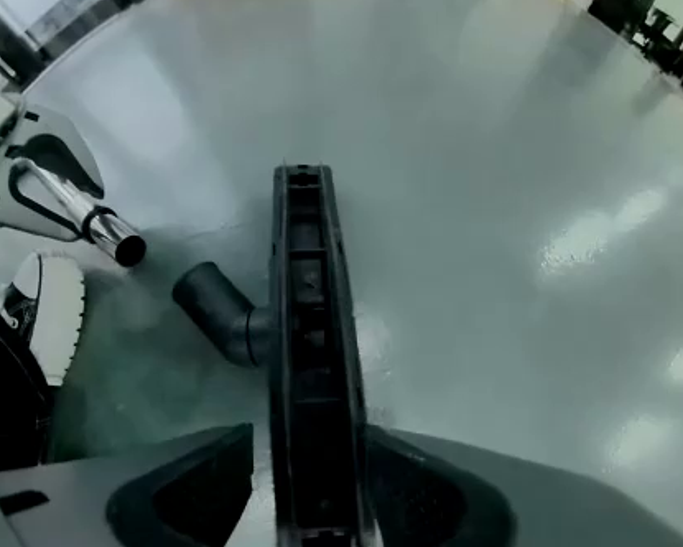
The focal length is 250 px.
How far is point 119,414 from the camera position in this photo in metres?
0.151

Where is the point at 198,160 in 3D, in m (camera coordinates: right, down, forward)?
(-0.152, -0.128, 0.239)

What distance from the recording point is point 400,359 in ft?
0.545

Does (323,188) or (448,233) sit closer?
(323,188)

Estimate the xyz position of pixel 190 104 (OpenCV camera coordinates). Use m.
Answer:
(-0.200, -0.242, 0.281)

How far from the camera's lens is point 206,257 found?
0.197 meters

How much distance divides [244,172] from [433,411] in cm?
26.1

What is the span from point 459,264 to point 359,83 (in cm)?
24.7

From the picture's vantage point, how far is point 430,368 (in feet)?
0.537

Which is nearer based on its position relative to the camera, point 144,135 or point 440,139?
point 440,139

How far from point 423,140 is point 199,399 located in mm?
307

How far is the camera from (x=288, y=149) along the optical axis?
0.774ft

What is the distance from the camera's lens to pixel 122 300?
187mm

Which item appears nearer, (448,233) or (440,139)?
(448,233)

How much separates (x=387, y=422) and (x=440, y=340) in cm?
6.8

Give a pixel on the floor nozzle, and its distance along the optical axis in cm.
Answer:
[308, 341], 11.8 cm

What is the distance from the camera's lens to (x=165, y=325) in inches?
7.03

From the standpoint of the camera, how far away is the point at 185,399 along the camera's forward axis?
0.157 metres
